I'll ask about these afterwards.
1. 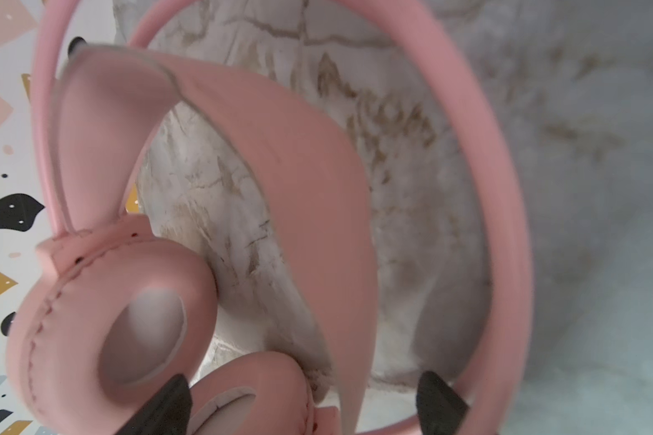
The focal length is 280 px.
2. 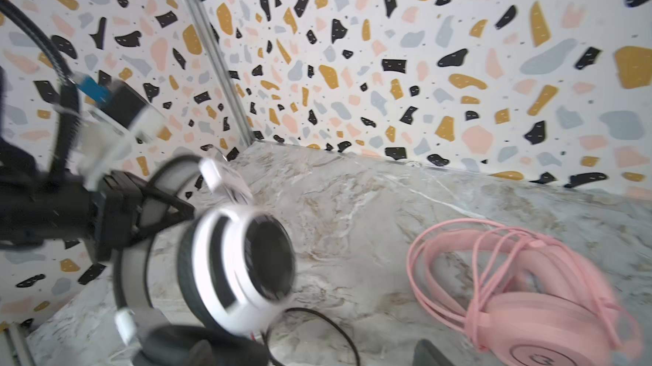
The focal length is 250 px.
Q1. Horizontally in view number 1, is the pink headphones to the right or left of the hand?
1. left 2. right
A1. 1. left

